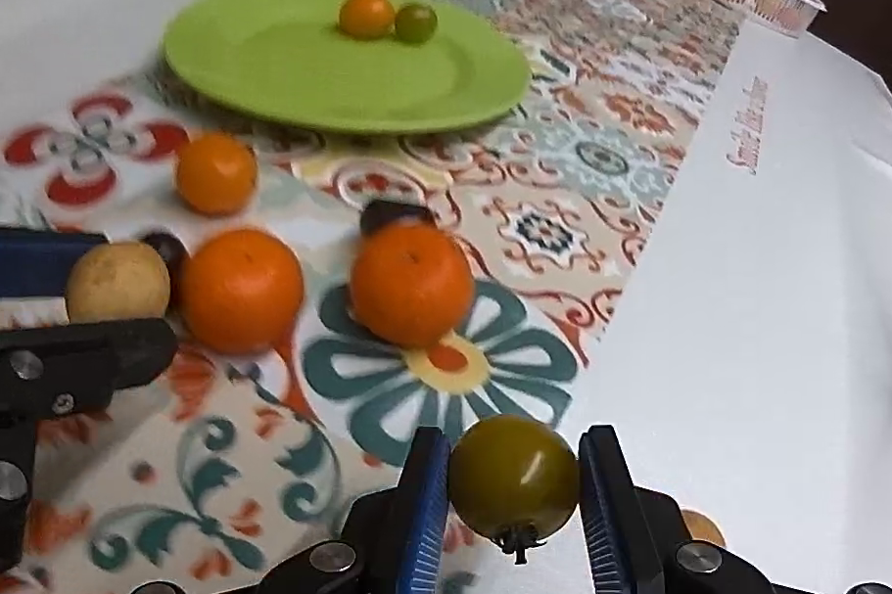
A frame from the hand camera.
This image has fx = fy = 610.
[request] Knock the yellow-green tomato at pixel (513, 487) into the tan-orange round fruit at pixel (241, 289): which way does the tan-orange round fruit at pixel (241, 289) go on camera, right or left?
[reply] left
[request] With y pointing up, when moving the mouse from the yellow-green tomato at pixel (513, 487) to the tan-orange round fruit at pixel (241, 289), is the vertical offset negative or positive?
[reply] positive
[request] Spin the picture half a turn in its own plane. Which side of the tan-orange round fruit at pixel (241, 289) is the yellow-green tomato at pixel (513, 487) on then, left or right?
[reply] left
